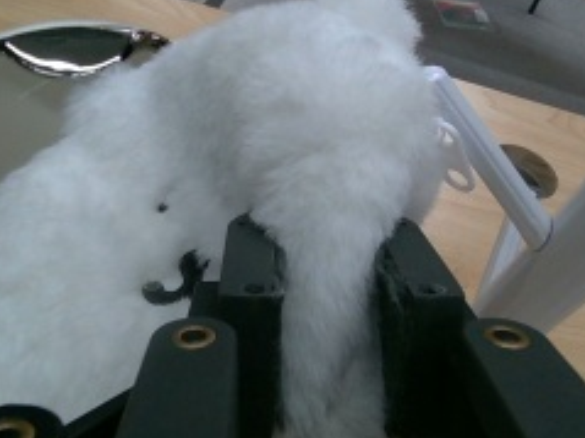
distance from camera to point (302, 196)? 8.8 centimetres
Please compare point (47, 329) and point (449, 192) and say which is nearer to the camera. point (47, 329)
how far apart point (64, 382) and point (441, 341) 6.6 centimetres
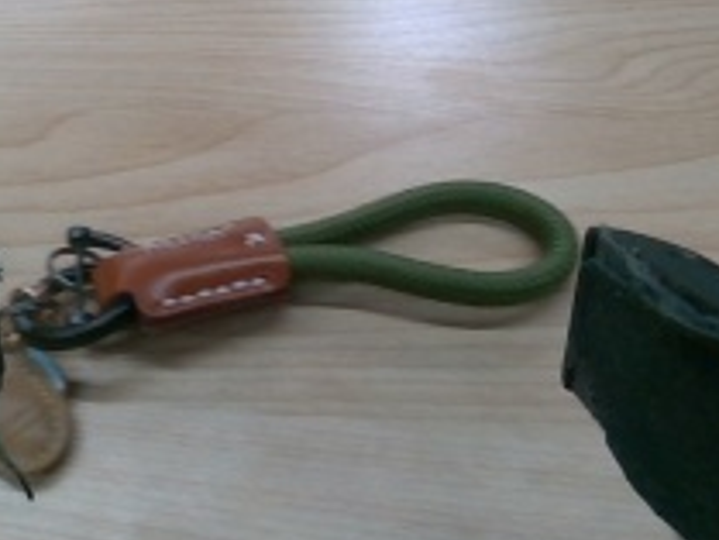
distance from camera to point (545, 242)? 17.2 centimetres
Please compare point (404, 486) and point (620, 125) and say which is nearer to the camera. point (404, 486)
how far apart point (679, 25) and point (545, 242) 9.4 centimetres
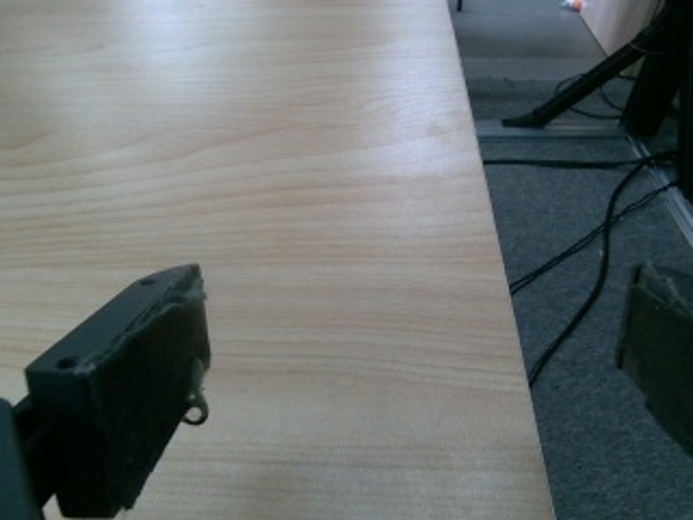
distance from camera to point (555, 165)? 123.0 centimetres
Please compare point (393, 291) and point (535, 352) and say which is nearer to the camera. point (393, 291)
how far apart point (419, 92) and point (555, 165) 113.5 centimetres
